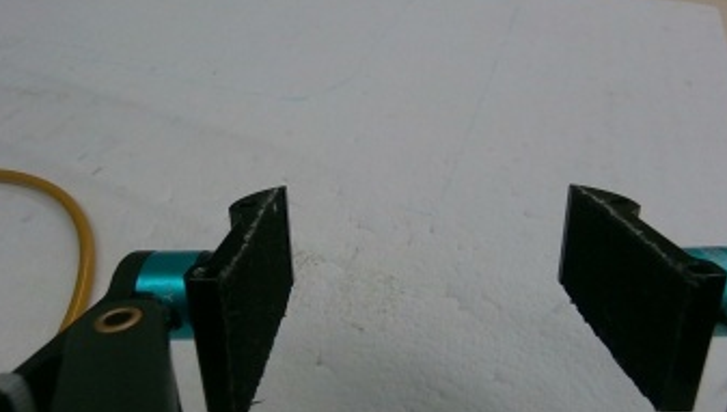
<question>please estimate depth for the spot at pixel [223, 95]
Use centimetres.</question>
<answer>I'd estimate 26.1 cm.</answer>
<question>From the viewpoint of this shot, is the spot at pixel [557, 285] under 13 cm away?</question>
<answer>no</answer>
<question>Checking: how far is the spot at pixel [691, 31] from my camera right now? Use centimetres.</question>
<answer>Around 28.9 cm.</answer>
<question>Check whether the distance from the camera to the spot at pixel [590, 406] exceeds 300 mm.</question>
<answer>no</answer>
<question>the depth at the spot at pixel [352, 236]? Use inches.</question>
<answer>Looks like 7.3 in.</answer>
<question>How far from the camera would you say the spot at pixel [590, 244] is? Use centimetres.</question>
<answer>It's roughly 9.2 cm from the lens.</answer>
